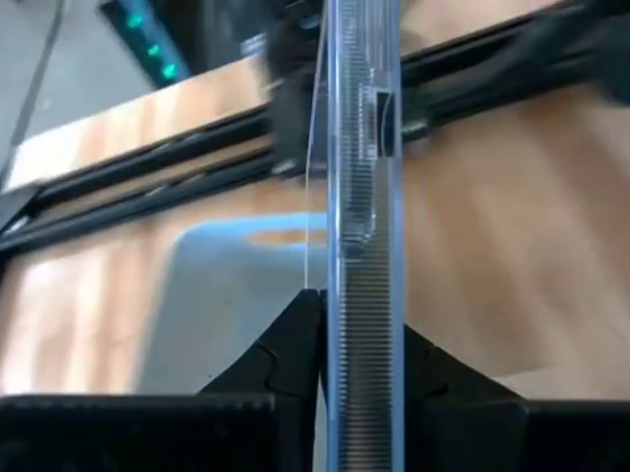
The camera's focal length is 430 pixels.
Query: Which one is less deep in the scene, pixel 553,350 or pixel 347,337?
Result: Pixel 347,337.
Query: How much distance separates the camera from pixel 428,137?
Result: 41.2 cm.
Query: Depth of pixel 517,433 from the viewer?
Result: 3.6 cm.
Query: Tell me the distance from the camera to pixel 410,218.
Result: 36.8 cm.
Query: Based on this photo, what's the distance between pixel 428,137 and pixel 553,350?
Result: 22.0 cm.
Query: Between pixel 499,68 and pixel 505,205, how far is it?
Result: 12.4 cm.
Query: If you measured straight from pixel 410,218 to pixel 347,337 with a ruler, what would you get?
Result: 31.3 cm.
Query: How far does pixel 505,205 lie from the point of view of this shot?
Result: 35.0 cm.
